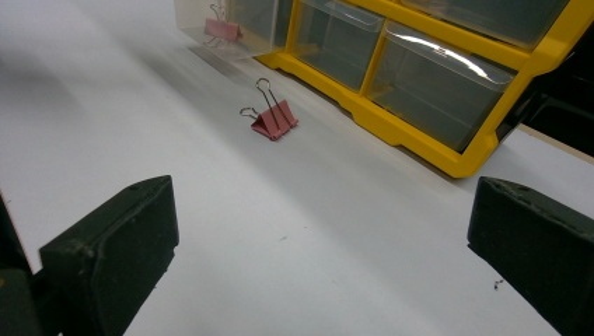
Tell me the distance between the camera and the pink binder clip @ (272, 118).
A: 28.3 cm
B: 47.9 cm
C: 81.2 cm
D: 137.4 cm
A
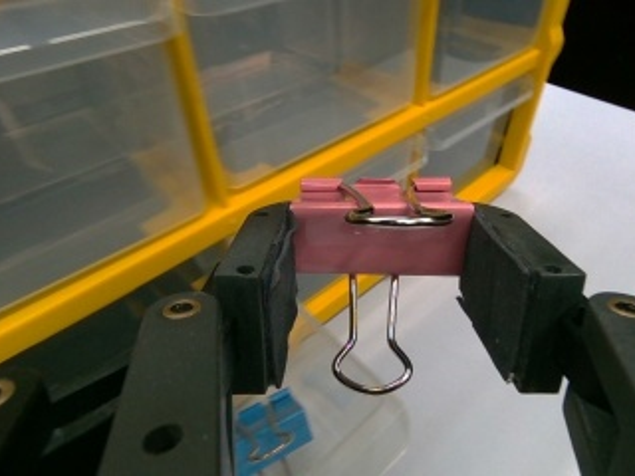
Tell me the distance between the camera and the pink binder clip @ (381, 238).
A: 40.8 cm
B: 4.8 cm
C: 19.9 cm
D: 9.7 cm
D
